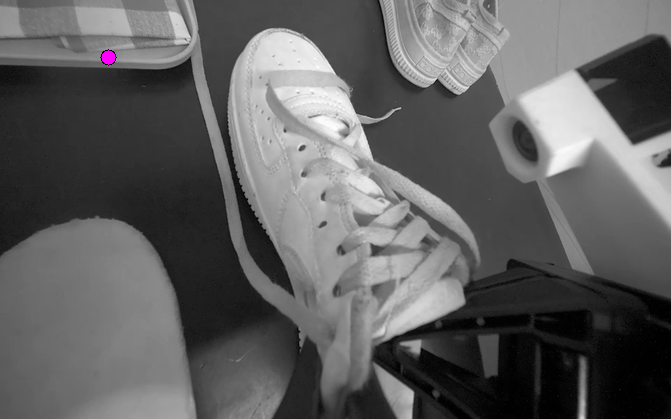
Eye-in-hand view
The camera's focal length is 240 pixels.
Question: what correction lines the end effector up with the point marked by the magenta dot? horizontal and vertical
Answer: Left: 135 mm and up: 99 mm.

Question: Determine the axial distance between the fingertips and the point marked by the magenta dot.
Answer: 100 mm.

